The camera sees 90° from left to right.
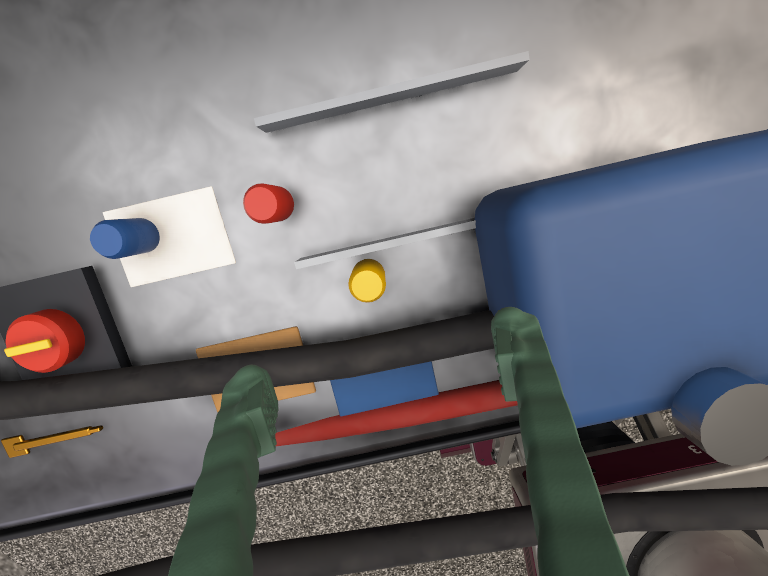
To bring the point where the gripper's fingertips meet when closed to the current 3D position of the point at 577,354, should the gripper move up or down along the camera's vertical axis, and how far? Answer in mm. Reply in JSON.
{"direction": "down", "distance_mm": 22}

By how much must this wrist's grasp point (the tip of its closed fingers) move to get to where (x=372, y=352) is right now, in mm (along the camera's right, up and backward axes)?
(-12, -39, -255)

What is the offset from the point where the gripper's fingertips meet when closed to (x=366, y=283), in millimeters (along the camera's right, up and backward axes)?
(-18, 37, -228)

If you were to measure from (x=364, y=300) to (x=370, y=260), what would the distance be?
59mm

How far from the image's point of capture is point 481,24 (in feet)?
1.322

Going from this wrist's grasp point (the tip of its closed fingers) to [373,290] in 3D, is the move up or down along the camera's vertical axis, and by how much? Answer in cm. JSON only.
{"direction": "up", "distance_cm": 3.0}

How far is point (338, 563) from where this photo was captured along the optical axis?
1.187ft

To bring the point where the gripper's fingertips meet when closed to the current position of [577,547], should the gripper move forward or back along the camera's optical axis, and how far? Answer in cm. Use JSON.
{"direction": "back", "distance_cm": 11.0}

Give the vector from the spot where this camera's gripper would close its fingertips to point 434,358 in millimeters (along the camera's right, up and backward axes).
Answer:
(57, -46, -259)

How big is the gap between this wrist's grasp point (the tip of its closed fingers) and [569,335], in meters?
0.203

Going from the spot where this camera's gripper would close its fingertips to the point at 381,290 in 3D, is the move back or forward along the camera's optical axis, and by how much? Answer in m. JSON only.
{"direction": "forward", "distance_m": 0.230}

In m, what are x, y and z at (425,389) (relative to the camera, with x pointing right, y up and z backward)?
(0.052, -0.128, -0.485)

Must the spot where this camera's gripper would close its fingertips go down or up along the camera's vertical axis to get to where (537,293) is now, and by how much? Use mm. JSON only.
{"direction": "up", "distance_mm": 28}

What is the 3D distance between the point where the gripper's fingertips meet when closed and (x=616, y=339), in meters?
0.234

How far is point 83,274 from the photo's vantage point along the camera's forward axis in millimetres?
435

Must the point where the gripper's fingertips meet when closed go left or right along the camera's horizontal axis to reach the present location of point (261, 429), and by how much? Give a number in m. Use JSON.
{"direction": "left", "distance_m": 0.042}

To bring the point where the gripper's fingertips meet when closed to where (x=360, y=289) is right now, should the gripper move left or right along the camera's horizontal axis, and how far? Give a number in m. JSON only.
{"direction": "left", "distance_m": 0.024}

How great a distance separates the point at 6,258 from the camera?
448 millimetres

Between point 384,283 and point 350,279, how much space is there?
0.036 metres

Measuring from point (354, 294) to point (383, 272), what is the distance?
43 millimetres
